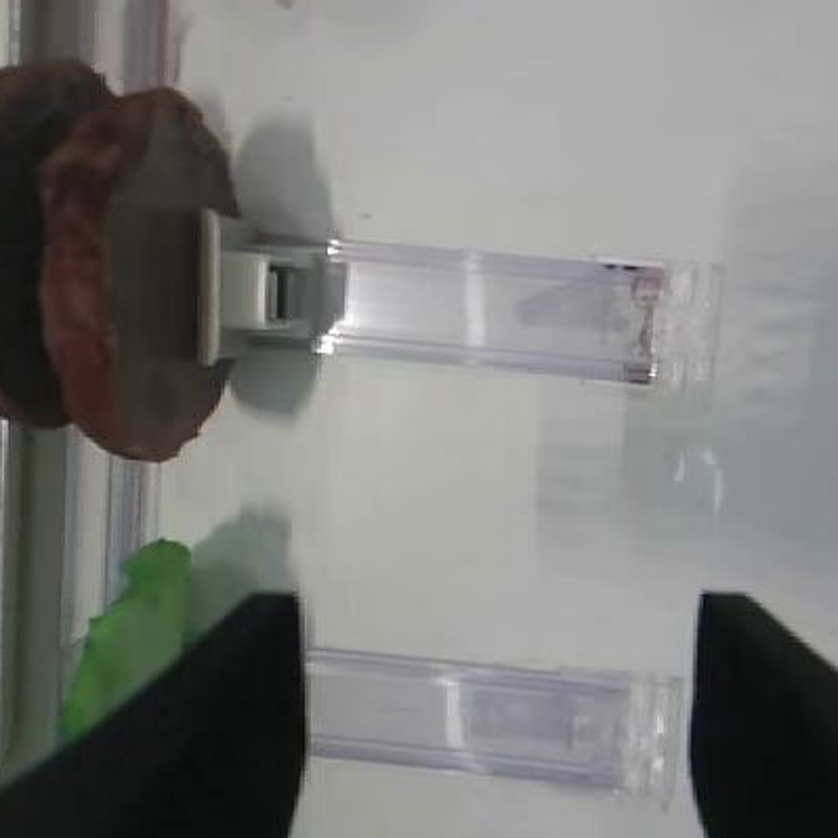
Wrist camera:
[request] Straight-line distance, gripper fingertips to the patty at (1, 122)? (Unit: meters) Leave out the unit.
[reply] 0.174
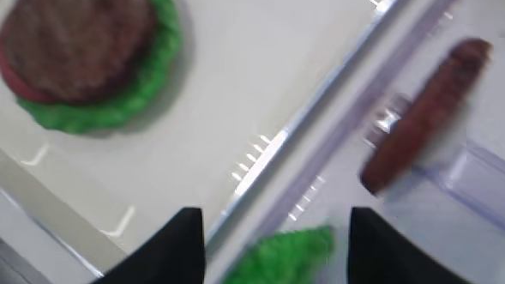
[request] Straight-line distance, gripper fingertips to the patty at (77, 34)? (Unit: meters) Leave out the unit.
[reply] 0.195
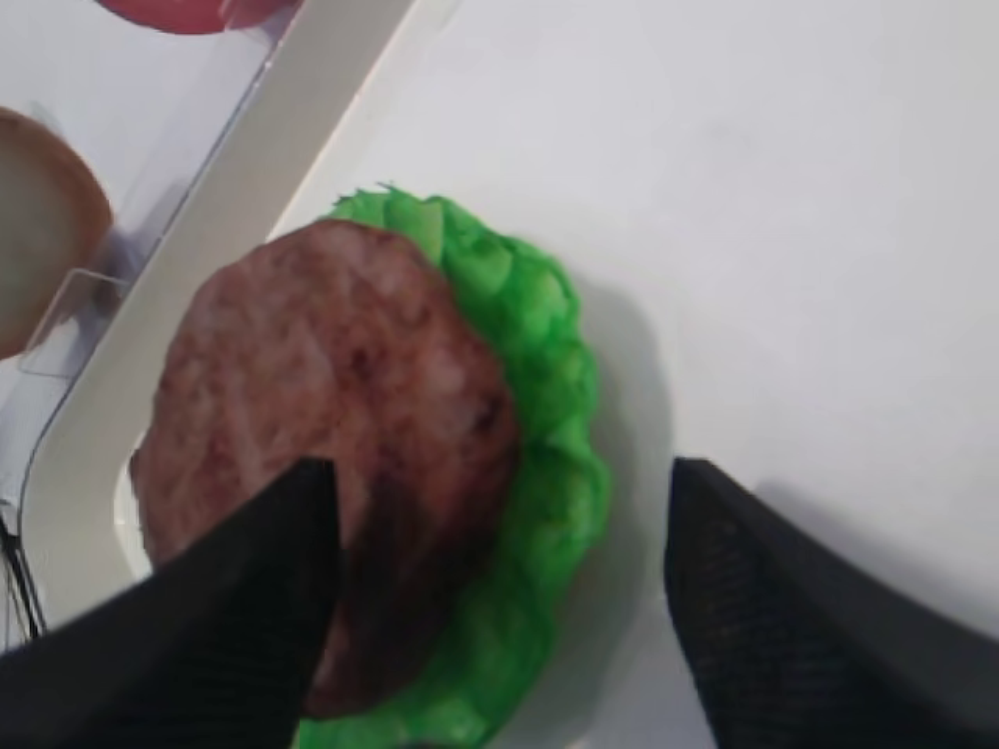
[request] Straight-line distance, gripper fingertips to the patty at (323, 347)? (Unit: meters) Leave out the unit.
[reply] 0.045
